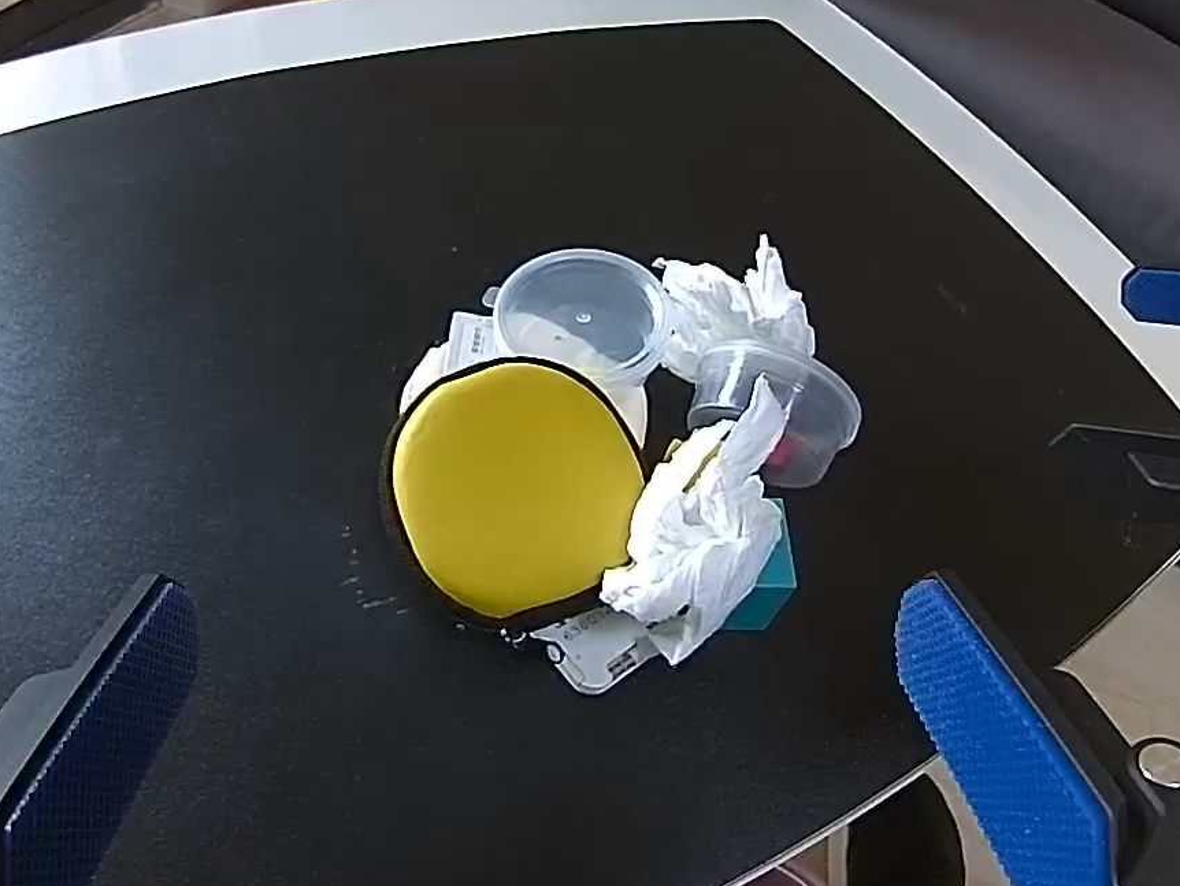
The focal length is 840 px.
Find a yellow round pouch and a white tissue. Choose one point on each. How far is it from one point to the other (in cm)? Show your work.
Yellow round pouch: at (512, 478), depth ~ 22.7 cm
White tissue: at (702, 522), depth ~ 21.2 cm
Gap across the image ~ 5.1 cm
Depth gap = 22.7 - 21.2 = 1.5 cm
Distance = sqrt(gap across the image**2 + depth gap**2) = sqrt(5.1**2 + 1.5**2) = 5.3 cm
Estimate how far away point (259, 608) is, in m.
0.238
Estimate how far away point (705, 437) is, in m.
0.221
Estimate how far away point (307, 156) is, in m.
0.392
